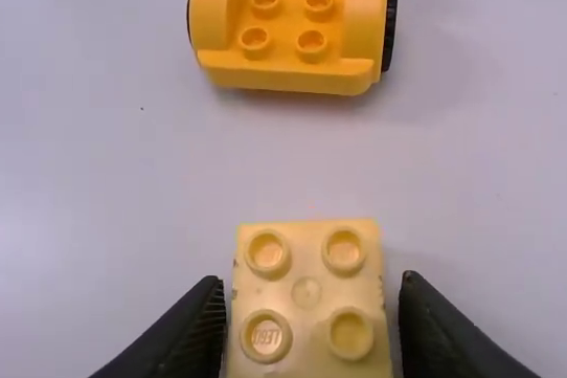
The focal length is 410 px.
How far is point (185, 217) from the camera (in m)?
0.116
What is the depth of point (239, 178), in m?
0.120
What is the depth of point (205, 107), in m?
0.134
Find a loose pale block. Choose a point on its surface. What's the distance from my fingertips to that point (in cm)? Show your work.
Where the fingertips would meet: pixel (310, 296), depth ≈ 9.5 cm
Loose pale block: pixel (307, 304), depth ≈ 8.4 cm
Forward = object depth - fingertip depth = 8.4 - 9.5 = -1.1 cm
Right of the fingertips ≈ -0.1 cm
Down from the fingertips ≈ -0.3 cm
Distance = √(forward² + right² + down²) = √((-1.1)² + (-0.1)² + (-0.3)²) = 1.1 cm
